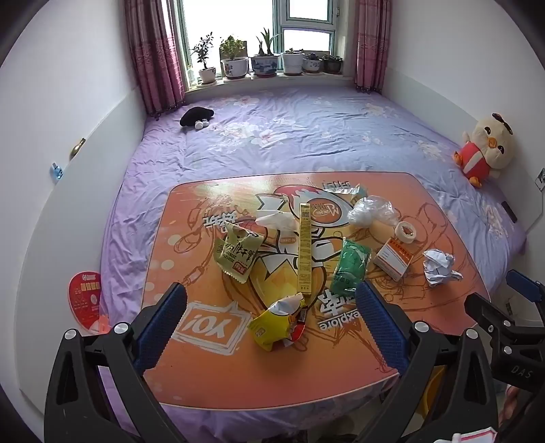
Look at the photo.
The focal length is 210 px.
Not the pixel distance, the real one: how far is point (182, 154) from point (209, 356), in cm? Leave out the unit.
98.5

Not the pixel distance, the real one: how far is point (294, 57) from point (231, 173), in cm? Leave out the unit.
129.5

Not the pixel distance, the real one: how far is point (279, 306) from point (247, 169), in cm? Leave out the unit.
71.9

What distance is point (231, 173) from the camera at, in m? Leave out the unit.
0.831

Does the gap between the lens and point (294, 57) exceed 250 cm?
no

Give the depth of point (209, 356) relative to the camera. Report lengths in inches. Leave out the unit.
7.6

